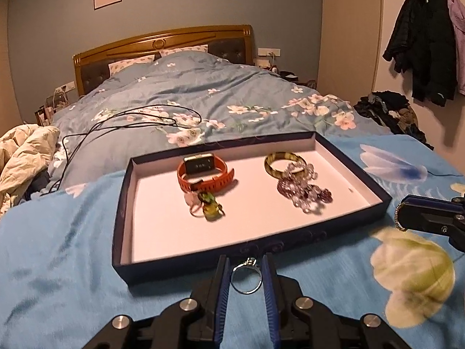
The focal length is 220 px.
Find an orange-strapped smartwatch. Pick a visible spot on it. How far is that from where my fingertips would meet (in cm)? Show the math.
Where the fingertips would meet: at (244, 262), depth ≈ 13.1 cm
Orange-strapped smartwatch: at (203, 162), depth ≈ 30.0 cm
Ahead = object depth - fingertip depth = 30.0 - 13.1 = 16.9 cm
Right of the fingertips ≈ -5.5 cm
Down from the fingertips ≈ -9.0 cm
Distance = √(ahead² + right² + down²) = √(16.9² + (-5.5)² + (-9.0)²) = 19.9 cm
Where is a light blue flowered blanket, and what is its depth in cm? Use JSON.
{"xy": [424, 287], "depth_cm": 16.4}
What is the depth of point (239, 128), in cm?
70.0
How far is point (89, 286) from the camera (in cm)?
16.8
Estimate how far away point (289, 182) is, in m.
0.281
